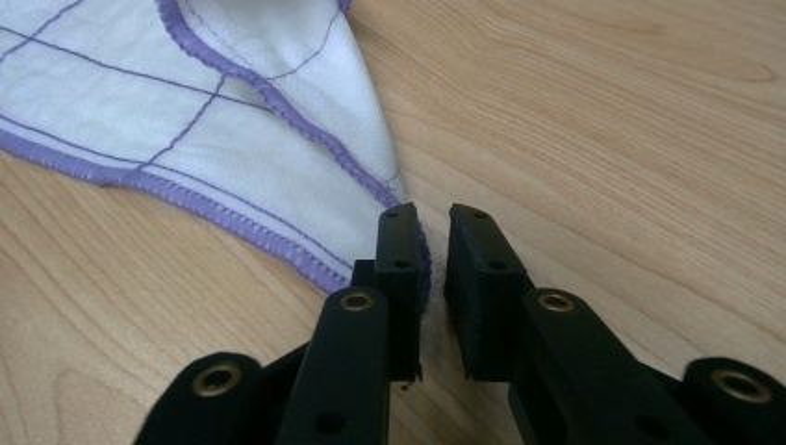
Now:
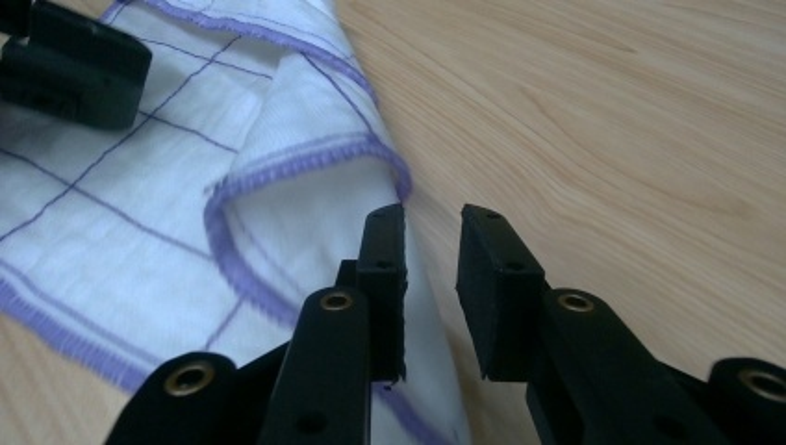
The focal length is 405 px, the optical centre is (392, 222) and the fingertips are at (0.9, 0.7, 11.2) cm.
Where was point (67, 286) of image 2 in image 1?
[32, 110]
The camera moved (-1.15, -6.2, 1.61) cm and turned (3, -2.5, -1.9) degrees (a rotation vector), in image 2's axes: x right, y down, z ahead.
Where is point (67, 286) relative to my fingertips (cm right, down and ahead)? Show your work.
In image 1: (32, 110)
Lens distortion: small
Without the rotation = (32, 110) rotated by (-3, 2.5, 1.9) degrees = (70, 125)
Shift in y = 125 - 286 = -161 px
Pixels from centre = 125 - 222 = -97 px
Depth = (focal length × move down - pixels from centre × move ahead) / shift = (405 × (-6.2) - (-97) × 1.61) / (-161) = (-2511 - (-156.17)) / (-161) = -2354.83 / (-161) = 14.6 cm
Right of the camera ≈ -11.9 cm
Down from the camera ≈ 2.4 cm
From the fingertips = (right, down, depth) - fingertips = (-11.9, 2.4, 14.6) - (0.9, 0.7, 11.2) = (-12.8, 1.7, 3.4) cm
If I closed now, would that point be between the fingertips? no
